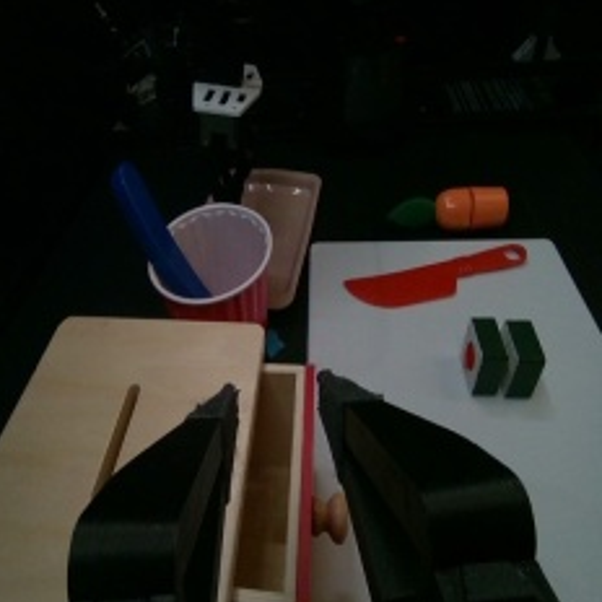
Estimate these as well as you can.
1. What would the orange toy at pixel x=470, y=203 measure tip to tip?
75 millimetres.
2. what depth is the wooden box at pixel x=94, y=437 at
222 millimetres.
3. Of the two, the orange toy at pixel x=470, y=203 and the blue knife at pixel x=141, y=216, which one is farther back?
The orange toy.
